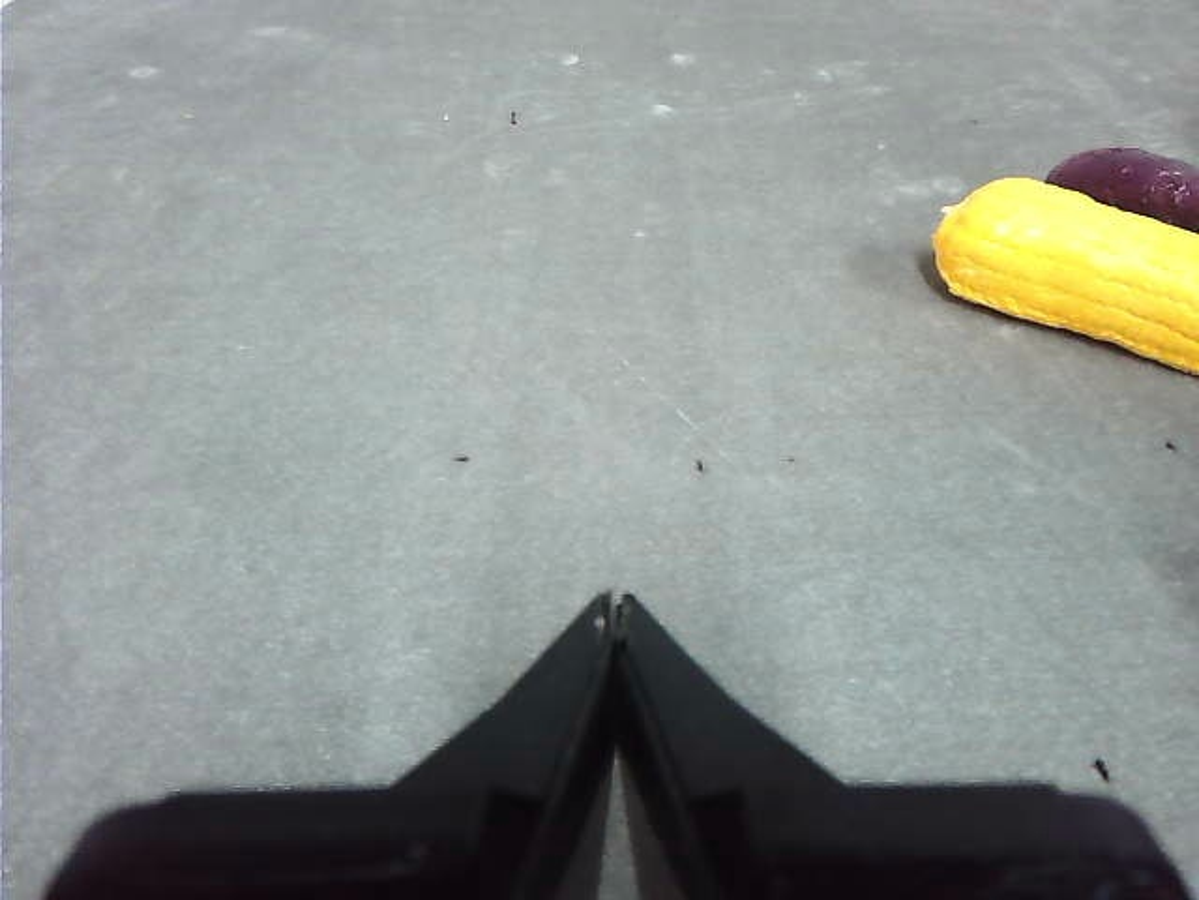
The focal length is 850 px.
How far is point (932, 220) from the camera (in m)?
0.36
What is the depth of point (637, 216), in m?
0.36
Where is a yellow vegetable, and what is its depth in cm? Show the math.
Location: (1031, 248)
Endpoints: (1059, 326), (1098, 203)
Size in pixels = sqrt((1098 - 1059)^2 + (326 - 203)^2) = 129 px
Actual size: about 4.3 cm
Distance from the camera = focal length * actual size / size in pixels = 850 * 4.3 / 129 = 28.3 cm
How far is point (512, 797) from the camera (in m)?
0.06
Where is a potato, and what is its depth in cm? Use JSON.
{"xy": [1130, 179], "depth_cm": 31.8}
